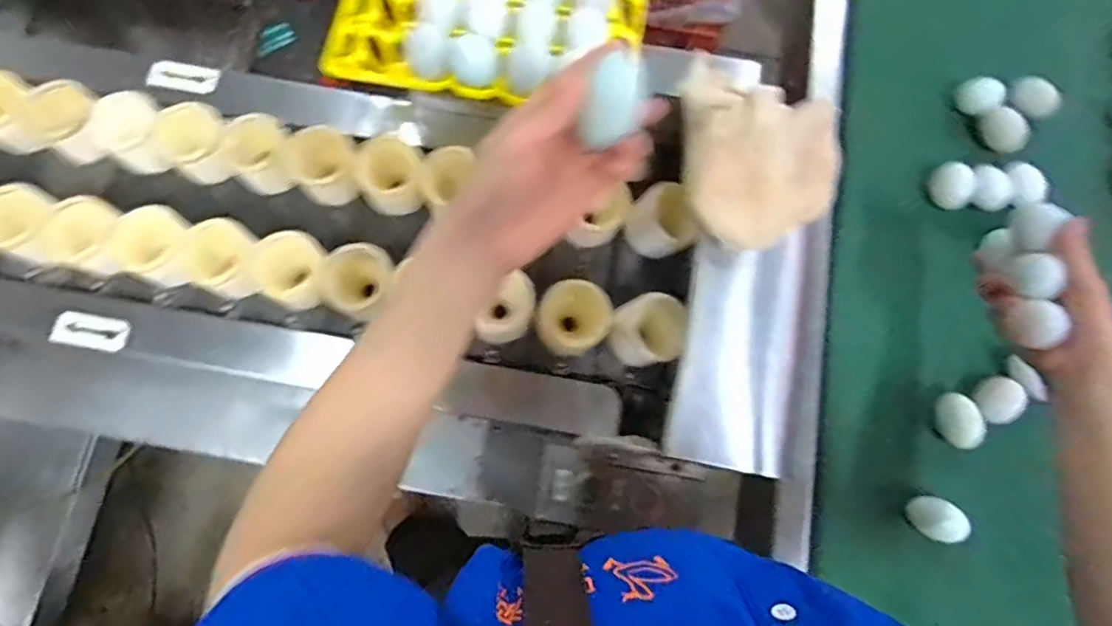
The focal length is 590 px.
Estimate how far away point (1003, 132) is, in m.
0.72
